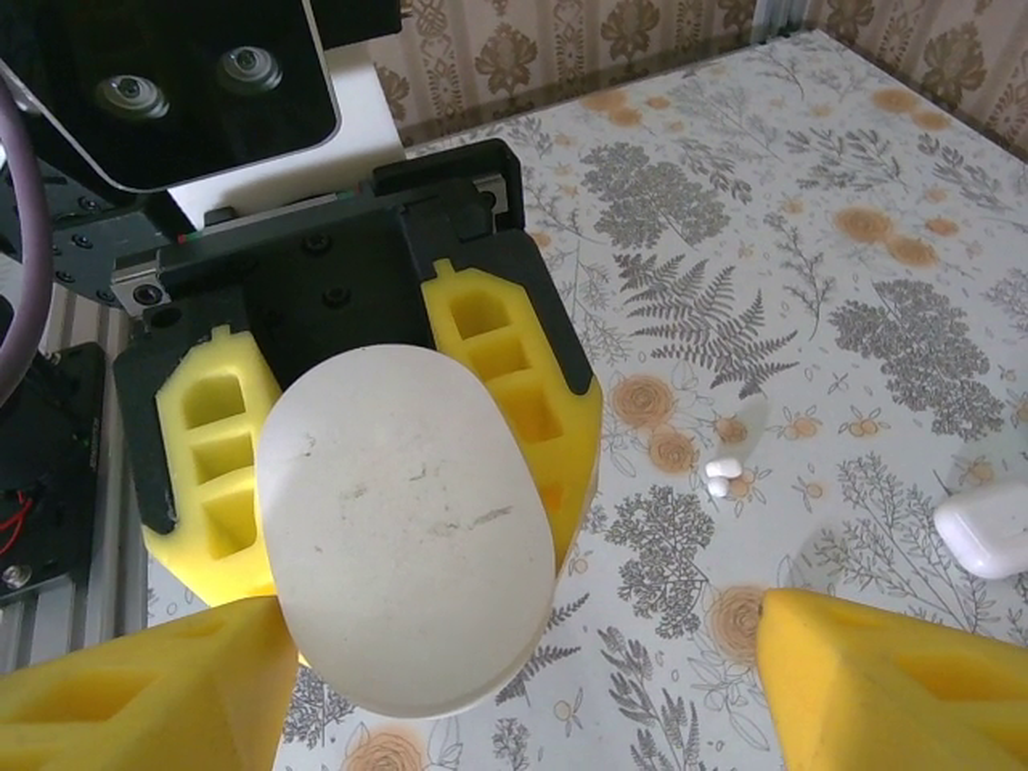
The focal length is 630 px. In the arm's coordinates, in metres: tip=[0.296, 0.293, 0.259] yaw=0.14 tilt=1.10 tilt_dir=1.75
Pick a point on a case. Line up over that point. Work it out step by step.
Case: at (410, 530)
Going straight down, the gripper lands at: (526, 624)
Offset right in the image: about -0.015 m
Offset up in the image: about 0.010 m
Image right, in the arm's axes = (cos(yaw), sin(yaw)) = (cos(0.14), sin(0.14)) = (0.990, 0.140)
Image up, in the arm's axes = (-sin(yaw), cos(yaw)) = (-0.140, 0.990)
Move = offset right * image right + offset up * image up = -0.015 * (0.990, 0.140) + 0.010 * (-0.140, 0.990) = (-0.016, 0.008) m
Goal = tip + move = (0.296, 0.293) + (-0.016, 0.008) = (0.280, 0.301) m
Length of the move = sqrt((-0.016)^2 + 0.008^2) = 0.018 m
Lined up already (within 0.02 m)? 0.018 < 0.02, so yes
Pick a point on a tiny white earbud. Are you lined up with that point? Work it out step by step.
Tiny white earbud: at (723, 471)
Going straight down, the gripper lands at: (526, 624)
Offset right in the image: about 0.098 m
Offset up in the image: about 0.151 m
Image right, in the arm's axes = (cos(yaw), sin(yaw)) = (cos(0.14), sin(0.14)) = (0.990, 0.140)
Image up, in the arm's axes = (-sin(yaw), cos(yaw)) = (-0.140, 0.990)
Move = offset right * image right + offset up * image up = 0.098 * (0.990, 0.140) + 0.151 * (-0.140, 0.990) = (0.076, 0.163) m
Goal = tip + move = (0.296, 0.293) + (0.076, 0.163) = (0.372, 0.456) m
Length of the move = sqrt(0.076^2 + 0.163^2) = 0.180 m
Lined up (within 0.02 m)? 0.180 >= 0.02, so no
